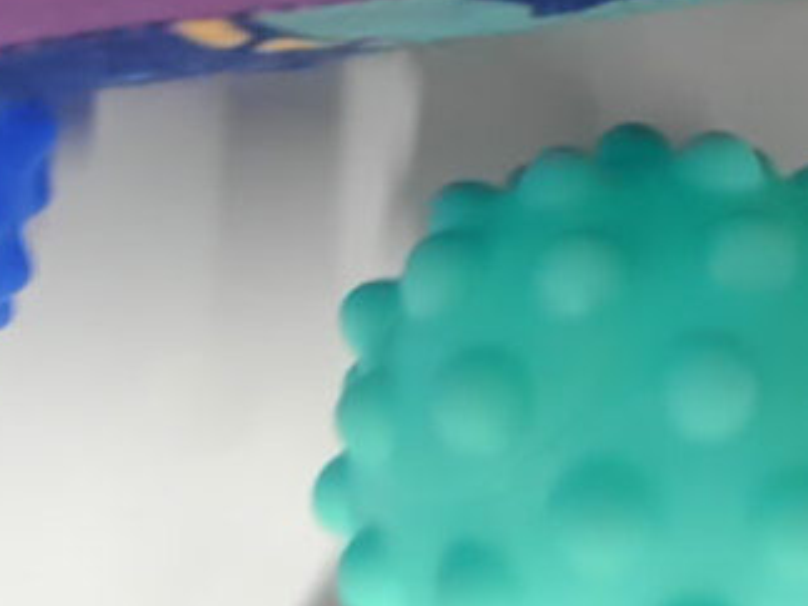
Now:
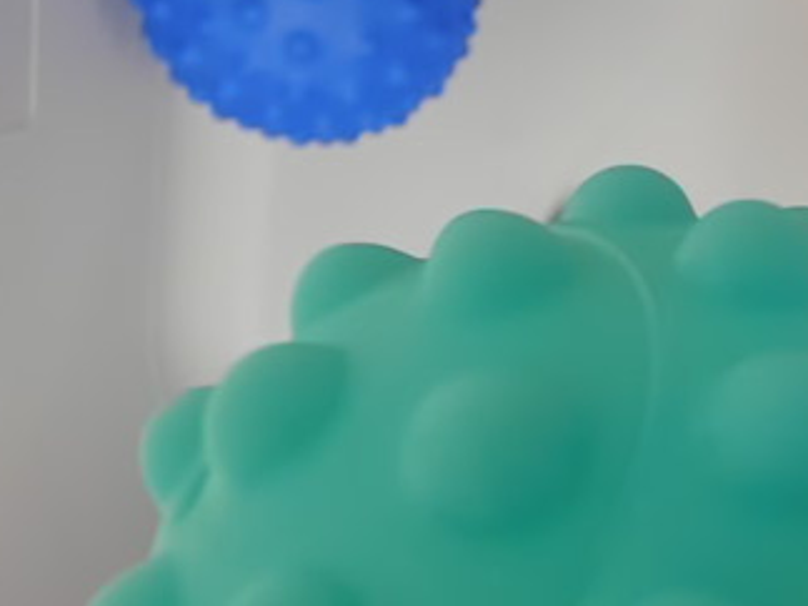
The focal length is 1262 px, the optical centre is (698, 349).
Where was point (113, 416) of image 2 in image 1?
out of view
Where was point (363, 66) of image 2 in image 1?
out of view
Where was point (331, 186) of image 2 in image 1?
out of view
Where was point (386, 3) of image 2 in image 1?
out of view
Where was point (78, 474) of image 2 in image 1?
out of view
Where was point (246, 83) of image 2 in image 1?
out of view
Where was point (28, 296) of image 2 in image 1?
out of view
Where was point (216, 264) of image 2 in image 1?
out of view
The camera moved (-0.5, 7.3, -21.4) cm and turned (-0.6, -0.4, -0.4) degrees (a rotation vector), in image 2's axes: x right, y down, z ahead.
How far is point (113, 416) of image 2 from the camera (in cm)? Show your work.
Match in image 1: out of view, so can't triangulate
Depth by eye ≈ 36.7 cm
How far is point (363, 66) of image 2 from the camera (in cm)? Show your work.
Match in image 1: out of view, so can't triangulate
Depth by eye ≈ 30.4 cm
